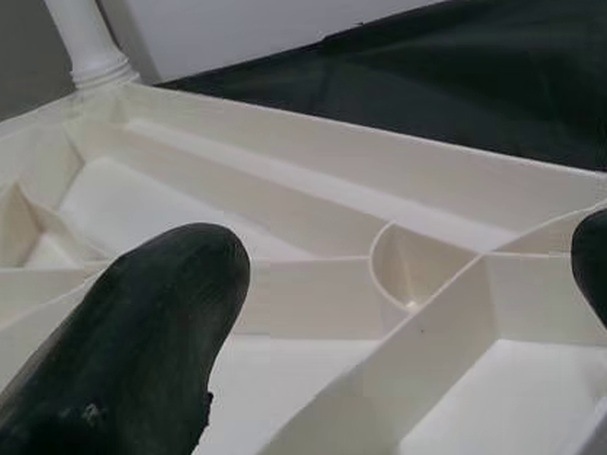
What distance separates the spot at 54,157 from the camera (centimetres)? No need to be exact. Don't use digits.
forty-five centimetres
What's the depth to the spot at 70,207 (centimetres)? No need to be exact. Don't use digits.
thirty-nine centimetres
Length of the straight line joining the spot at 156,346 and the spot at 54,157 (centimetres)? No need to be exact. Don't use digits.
forty-one centimetres
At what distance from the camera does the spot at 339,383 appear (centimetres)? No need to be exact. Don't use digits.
fifteen centimetres
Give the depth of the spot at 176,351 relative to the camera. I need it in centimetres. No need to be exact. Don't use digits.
eight centimetres
